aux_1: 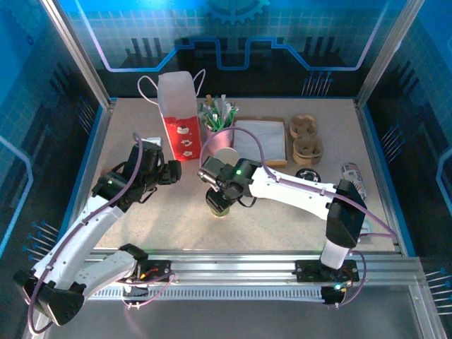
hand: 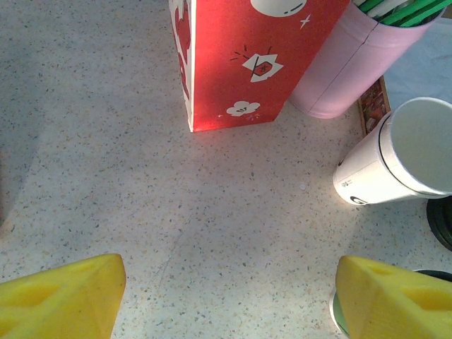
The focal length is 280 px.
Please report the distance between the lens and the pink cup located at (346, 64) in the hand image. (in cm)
27.2 cm.
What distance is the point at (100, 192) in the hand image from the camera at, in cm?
31.1 cm.
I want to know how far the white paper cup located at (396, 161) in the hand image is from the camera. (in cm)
22.0 cm.
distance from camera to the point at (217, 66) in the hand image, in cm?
22.5 cm.
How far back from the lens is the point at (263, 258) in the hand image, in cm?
30.8 cm.
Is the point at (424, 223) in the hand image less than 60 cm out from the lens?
Yes.
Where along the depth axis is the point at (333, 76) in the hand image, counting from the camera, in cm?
29.3 cm.
